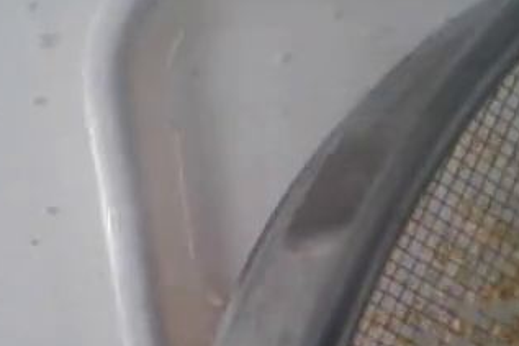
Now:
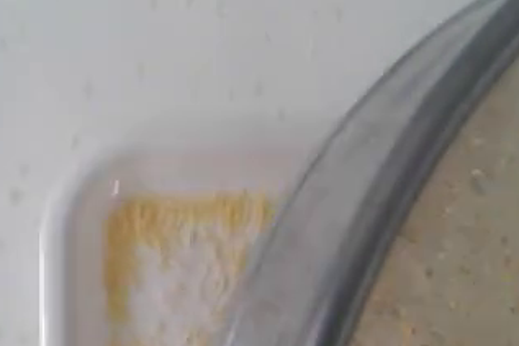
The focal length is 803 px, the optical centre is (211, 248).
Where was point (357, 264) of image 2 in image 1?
moved
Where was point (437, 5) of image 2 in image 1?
out of view
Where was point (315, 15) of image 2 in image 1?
out of view
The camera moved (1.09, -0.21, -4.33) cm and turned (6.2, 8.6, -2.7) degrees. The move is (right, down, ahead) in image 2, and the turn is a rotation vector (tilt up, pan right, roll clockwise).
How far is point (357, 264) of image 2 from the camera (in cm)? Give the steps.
Match in image 1: it moved, so can't triangulate
Estimated depth: about 8.8 cm
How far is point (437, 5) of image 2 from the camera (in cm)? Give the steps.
Match in image 1: out of view, so can't triangulate
Estimated depth: about 26.4 cm
